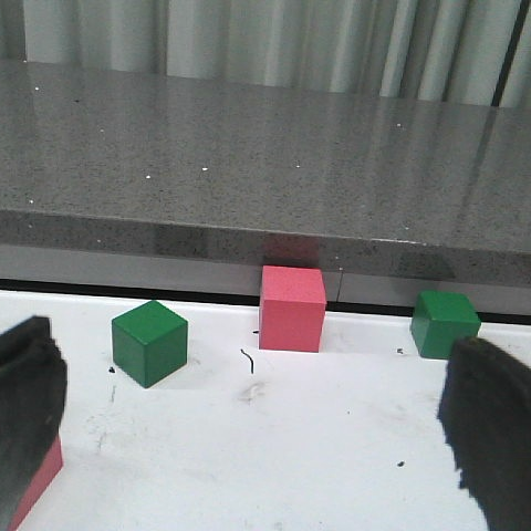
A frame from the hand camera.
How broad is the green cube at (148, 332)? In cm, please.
7.3
